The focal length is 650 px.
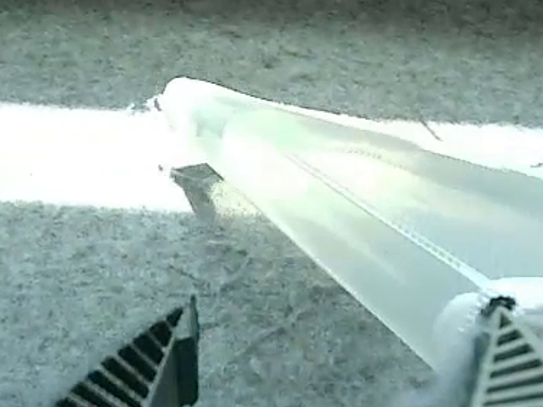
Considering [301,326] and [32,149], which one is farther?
[32,149]

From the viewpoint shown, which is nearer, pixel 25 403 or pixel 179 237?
pixel 25 403

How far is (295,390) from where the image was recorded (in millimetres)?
260

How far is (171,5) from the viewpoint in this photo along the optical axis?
0.41m

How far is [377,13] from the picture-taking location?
0.45 metres

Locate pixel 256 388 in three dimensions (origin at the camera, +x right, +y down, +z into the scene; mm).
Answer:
(-6, 73, 257)

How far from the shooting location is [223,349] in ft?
0.87

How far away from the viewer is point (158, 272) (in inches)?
11.14

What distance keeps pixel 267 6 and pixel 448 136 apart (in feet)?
0.47

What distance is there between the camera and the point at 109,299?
0.27 meters

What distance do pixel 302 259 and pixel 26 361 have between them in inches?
5.07

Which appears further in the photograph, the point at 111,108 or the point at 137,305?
the point at 111,108

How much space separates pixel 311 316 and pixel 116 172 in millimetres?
117

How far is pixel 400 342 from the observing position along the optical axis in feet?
0.93

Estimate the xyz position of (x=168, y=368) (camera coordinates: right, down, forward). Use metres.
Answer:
(-0.018, 0.029, 0.113)

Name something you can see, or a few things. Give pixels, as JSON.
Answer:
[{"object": "pouch", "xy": [389, 214]}]

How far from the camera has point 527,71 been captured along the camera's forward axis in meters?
0.43

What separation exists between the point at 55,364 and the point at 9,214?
79 millimetres
